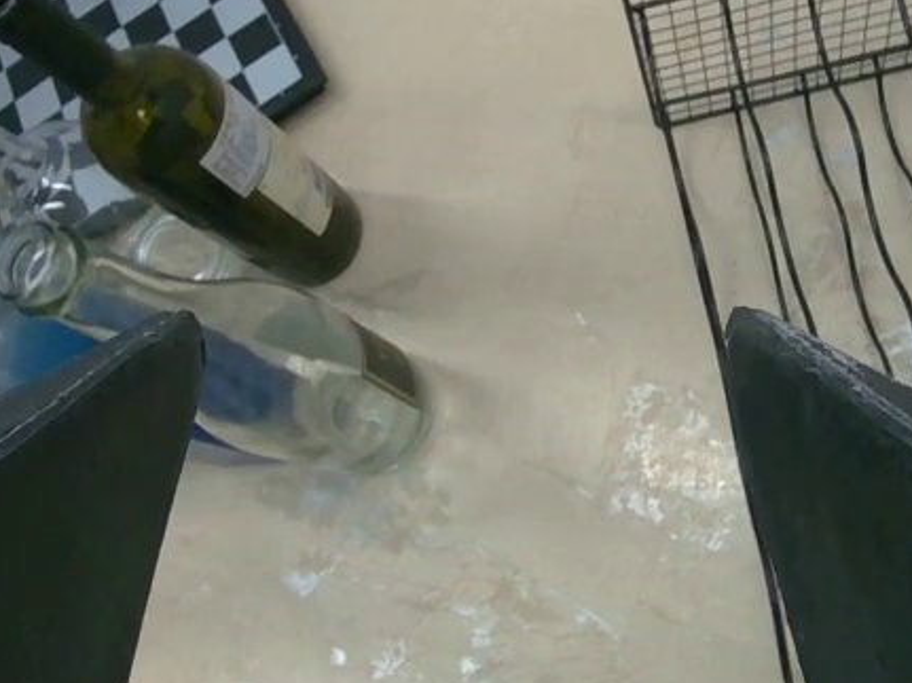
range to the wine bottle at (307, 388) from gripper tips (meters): 0.299
